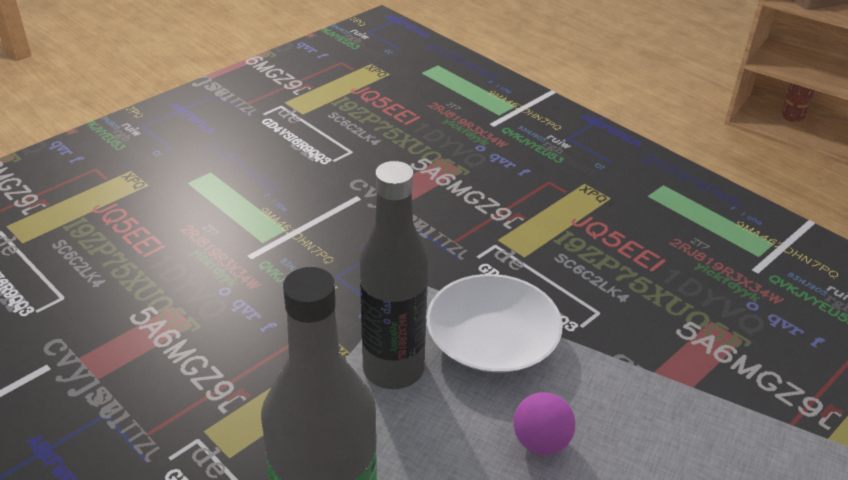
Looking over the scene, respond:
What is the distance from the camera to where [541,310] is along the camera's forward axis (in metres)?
0.923

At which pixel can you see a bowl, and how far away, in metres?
(494, 323), 0.925 metres

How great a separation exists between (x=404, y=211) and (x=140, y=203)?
45.2 cm

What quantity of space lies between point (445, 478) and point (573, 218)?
15.56 inches

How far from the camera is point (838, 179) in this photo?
2248mm

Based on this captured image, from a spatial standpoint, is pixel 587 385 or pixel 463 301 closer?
pixel 587 385

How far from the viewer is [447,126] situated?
3.969 feet

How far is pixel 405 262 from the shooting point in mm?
768

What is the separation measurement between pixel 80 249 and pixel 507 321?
47.5 centimetres

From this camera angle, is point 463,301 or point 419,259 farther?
point 463,301

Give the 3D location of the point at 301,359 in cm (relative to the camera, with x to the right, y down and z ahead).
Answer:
(-7.4, 7.2, 55.4)

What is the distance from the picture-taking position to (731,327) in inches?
36.90

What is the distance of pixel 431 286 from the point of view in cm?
97.3

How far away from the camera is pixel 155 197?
107.8cm

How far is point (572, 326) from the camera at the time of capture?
3.060ft

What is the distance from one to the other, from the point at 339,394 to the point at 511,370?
307 mm

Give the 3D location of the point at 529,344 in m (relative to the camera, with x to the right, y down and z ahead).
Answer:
(0.104, 0.103, 0.904)

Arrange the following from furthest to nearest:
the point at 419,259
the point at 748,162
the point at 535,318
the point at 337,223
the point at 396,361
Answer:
the point at 748,162 > the point at 337,223 > the point at 535,318 > the point at 396,361 > the point at 419,259
